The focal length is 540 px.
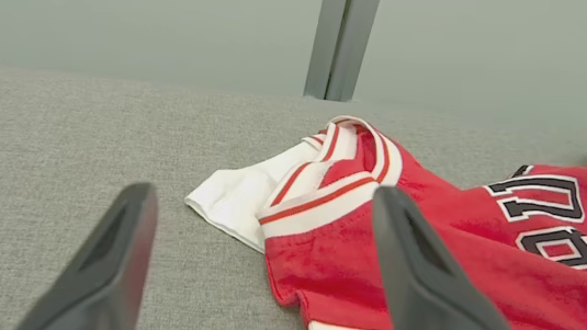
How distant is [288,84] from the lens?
78.4 cm

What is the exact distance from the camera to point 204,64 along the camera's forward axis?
0.750 metres

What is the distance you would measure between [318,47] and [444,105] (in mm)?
217

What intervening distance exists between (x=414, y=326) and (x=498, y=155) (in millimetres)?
373

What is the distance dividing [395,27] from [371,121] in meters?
0.353

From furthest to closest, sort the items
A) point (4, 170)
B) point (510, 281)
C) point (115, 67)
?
1. point (115, 67)
2. point (4, 170)
3. point (510, 281)

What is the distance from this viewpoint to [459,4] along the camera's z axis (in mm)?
750

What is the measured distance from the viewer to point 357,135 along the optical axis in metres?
0.373

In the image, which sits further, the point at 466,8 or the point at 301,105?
the point at 466,8

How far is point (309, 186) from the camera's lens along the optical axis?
280mm

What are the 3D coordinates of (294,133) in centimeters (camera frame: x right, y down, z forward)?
(0.0, -2.3, 39.6)

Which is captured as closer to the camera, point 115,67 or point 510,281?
point 510,281

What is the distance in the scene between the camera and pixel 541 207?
28.9cm

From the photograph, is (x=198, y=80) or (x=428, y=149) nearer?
(x=428, y=149)

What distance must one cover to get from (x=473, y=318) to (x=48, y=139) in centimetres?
31.0

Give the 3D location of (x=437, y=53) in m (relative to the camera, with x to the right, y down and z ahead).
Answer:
(0.202, -0.159, 0.783)

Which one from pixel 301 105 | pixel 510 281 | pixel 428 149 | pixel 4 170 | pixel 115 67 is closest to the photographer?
pixel 510 281

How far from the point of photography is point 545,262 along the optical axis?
0.831 ft

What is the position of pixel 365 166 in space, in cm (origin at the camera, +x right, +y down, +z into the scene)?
(4.4, 0.1, 33.8)

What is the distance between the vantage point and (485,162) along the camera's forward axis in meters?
0.410

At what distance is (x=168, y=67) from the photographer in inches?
29.38

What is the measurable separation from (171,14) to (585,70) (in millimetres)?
607

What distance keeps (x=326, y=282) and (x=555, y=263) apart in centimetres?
10.7
